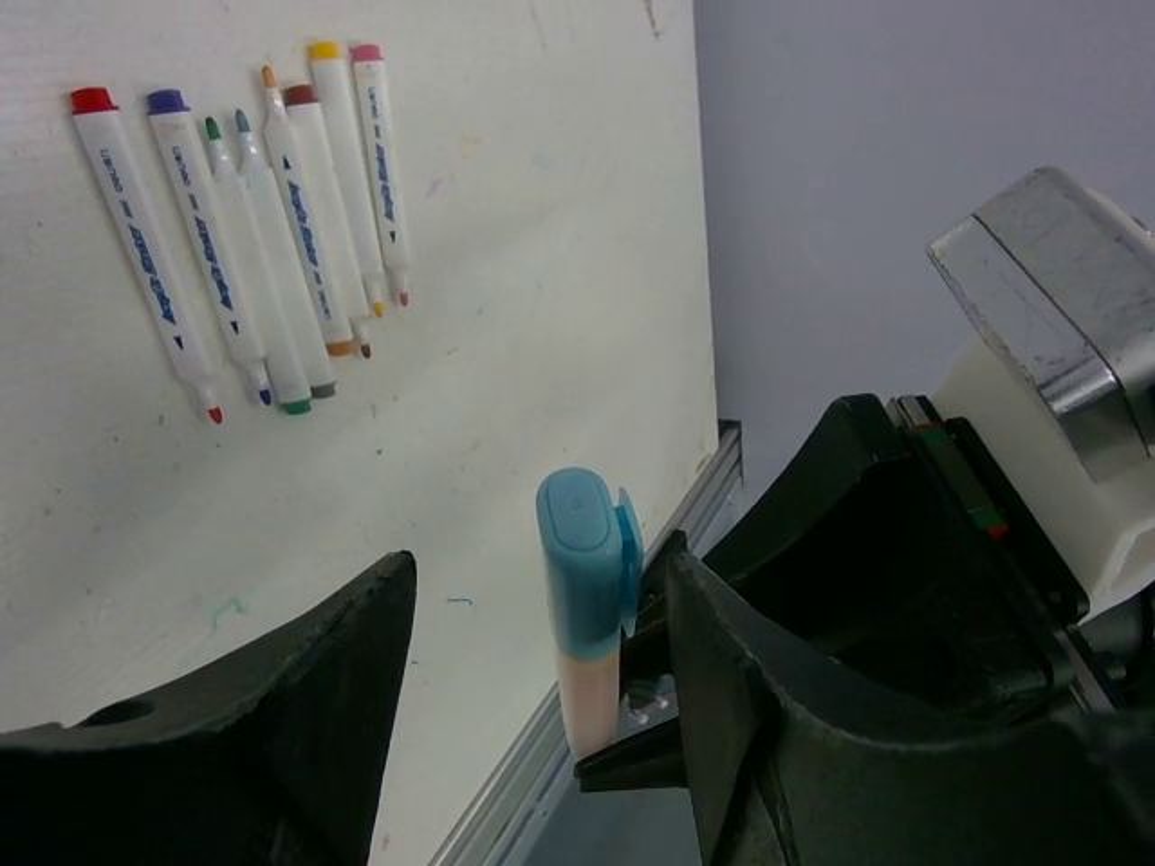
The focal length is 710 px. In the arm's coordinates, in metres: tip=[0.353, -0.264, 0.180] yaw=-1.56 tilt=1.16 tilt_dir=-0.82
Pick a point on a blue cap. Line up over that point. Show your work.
Blue cap: at (591, 540)
Spot straight below the gripper: (549, 554)
Offset right in the image ≈ -0.007 m, ignoring height (the point only appears right of the landing spot because of the viewpoint)
Offset up in the image ≈ 0.008 m
Image right, in the arm's axes = (cos(yaw), sin(yaw)) = (cos(-1.56), sin(-1.56)) = (0.011, -1.000)
Image up, in the arm's axes = (-sin(yaw), cos(yaw)) = (1.000, 0.011)
Move = offset right · image right + offset up · image up = -0.007 · (0.011, -1.000) + 0.008 · (1.000, 0.011) = (0.008, 0.007) m
Goal = tip + move = (0.353, -0.264) + (0.008, 0.007) = (0.361, -0.257) m
Distance to move = √(0.008² + 0.007²) = 0.011 m
Lined up already (within 0.02 m)? 0.011 < 0.02, so yes
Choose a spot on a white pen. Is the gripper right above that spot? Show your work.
White pen: at (174, 130)
Spot straight below the gripper: (549, 554)
Offset right in the image ≈ 0.024 m, ignoring height (the point only appears left of the landing spot because of the viewpoint)
Offset up in the image ≈ 0.109 m
Image right, in the arm's axes = (cos(yaw), sin(yaw)) = (cos(-1.56), sin(-1.56)) = (0.011, -1.000)
Image up, in the arm's axes = (-sin(yaw), cos(yaw)) = (1.000, 0.011)
Move = offset right · image right + offset up · image up = 0.024 · (0.011, -1.000) + 0.109 · (1.000, 0.011) = (0.109, -0.023) m
Goal = tip + move = (0.353, -0.264) + (0.109, -0.023) = (0.462, -0.287) m
Distance to move = √(0.109² + (-0.023)²) = 0.111 m
Lined up (within 0.02 m)? 0.111 ≥ 0.02, so no
